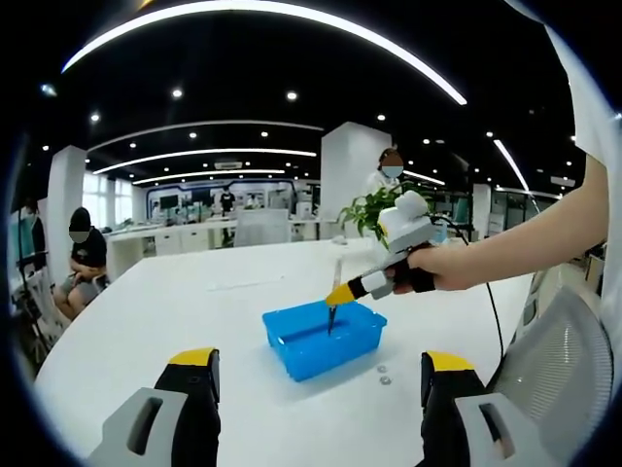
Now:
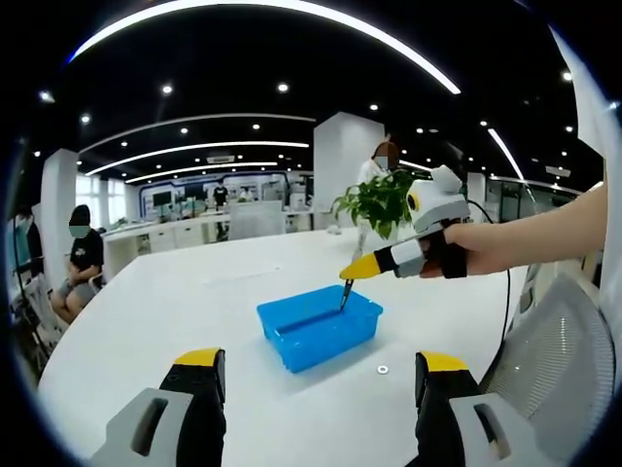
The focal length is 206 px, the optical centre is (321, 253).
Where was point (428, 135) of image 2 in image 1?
[434, 146]
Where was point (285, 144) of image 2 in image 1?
[292, 152]
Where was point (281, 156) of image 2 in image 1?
[288, 164]
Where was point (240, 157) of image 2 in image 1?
[248, 163]
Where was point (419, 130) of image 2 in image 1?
[425, 141]
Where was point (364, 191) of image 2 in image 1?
[371, 202]
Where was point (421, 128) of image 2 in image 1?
[427, 139]
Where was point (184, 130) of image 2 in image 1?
[192, 135]
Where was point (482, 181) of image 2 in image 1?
[488, 192]
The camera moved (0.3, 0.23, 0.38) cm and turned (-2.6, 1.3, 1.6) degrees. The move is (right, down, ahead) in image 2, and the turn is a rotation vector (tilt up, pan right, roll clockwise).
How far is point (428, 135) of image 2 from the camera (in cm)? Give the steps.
In image 1: (434, 146)
Lens distortion: too large to triangulate
Depth ≈ 345.0 cm
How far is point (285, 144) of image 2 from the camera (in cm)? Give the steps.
In image 1: (292, 152)
Lens distortion: too large to triangulate
Depth ≈ 437.2 cm
